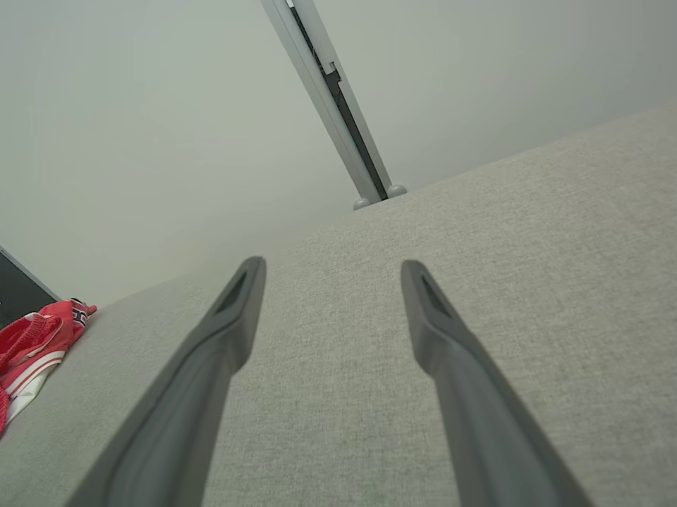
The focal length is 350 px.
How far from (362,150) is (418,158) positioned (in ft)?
0.362

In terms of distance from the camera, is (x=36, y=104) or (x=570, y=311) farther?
(x=36, y=104)

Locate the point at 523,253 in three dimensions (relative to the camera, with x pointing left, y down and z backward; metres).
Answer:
(-0.125, 0.000, -0.233)

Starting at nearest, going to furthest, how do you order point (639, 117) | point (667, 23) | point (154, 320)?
point (639, 117)
point (154, 320)
point (667, 23)

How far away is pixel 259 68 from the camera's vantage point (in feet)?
1.965

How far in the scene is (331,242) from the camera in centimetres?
37.8

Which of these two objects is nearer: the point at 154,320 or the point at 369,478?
the point at 369,478

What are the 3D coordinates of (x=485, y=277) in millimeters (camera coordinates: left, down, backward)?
(-98, 16, -231)

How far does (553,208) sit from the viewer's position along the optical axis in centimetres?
25.7

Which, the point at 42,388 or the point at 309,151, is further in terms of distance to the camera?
the point at 309,151

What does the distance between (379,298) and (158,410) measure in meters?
0.211

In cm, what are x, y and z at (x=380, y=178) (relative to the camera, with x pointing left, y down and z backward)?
(-8.5, -15.3, -70.2)

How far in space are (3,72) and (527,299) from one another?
38.47 inches

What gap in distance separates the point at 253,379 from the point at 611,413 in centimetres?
21.2

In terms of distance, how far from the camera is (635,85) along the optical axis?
538mm

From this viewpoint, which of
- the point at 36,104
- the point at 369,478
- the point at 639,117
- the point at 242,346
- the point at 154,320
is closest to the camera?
the point at 242,346

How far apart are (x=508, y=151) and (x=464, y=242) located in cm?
45.5

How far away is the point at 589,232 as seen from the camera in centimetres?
22.3

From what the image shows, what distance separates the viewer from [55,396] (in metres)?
0.390

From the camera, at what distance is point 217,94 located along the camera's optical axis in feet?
2.075

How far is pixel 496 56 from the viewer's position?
54.6 cm

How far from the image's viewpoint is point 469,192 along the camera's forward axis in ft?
1.114

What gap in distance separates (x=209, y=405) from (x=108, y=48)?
2.540 feet
